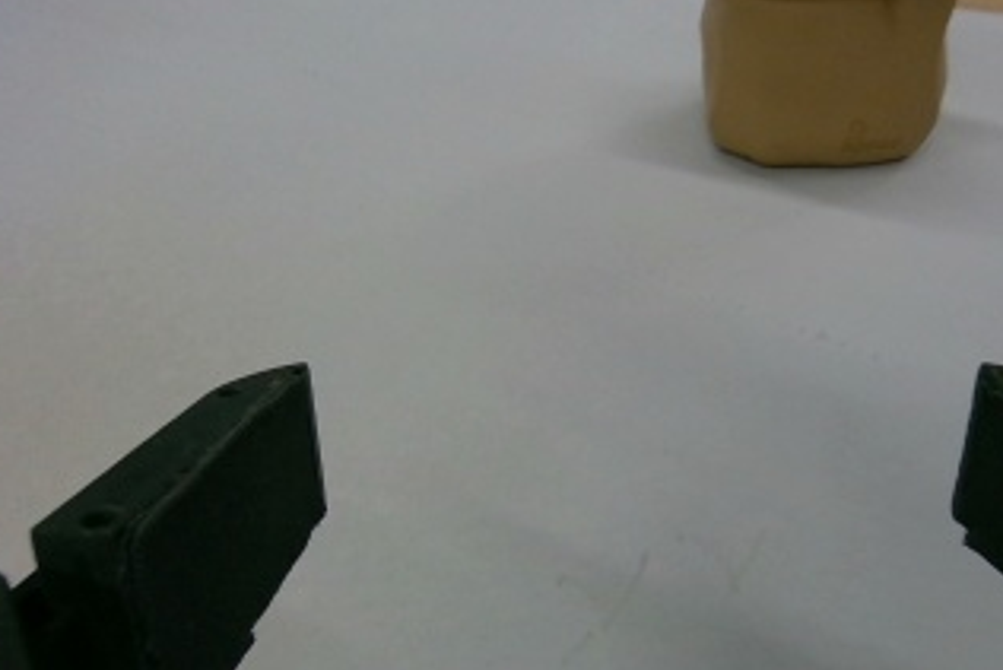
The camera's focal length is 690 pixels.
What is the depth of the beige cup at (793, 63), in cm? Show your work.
True size ≈ 7.3 cm
Edges: (706, 63), (944, 63)
Apparent size = 944 − 706 = 238 px
Depth = focal length × true size ÷ apparent size = 690 × 7.3 ÷ 238 = 21.2 cm
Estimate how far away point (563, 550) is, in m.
0.143
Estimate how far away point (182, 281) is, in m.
0.212
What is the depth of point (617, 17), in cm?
33.3
